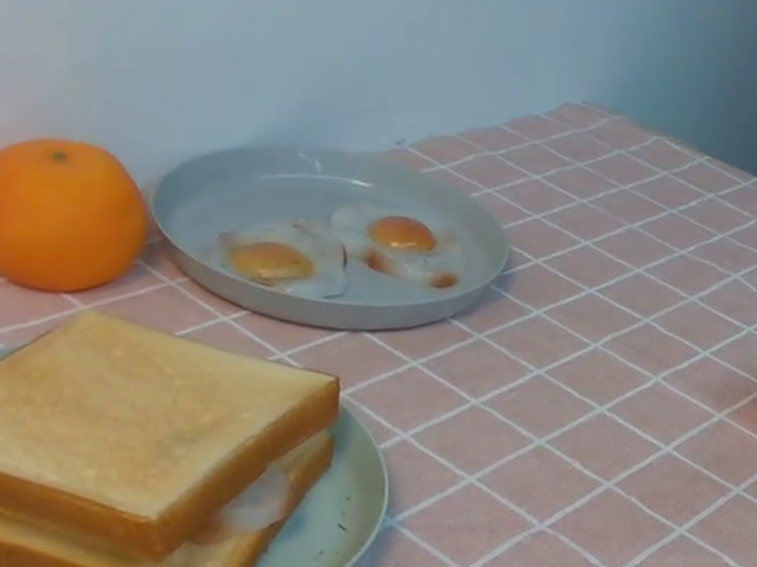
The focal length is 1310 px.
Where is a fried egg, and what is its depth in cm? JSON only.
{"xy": [397, 242], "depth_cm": 74.9}
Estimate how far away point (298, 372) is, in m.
0.53
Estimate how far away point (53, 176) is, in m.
0.60
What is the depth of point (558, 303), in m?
0.77
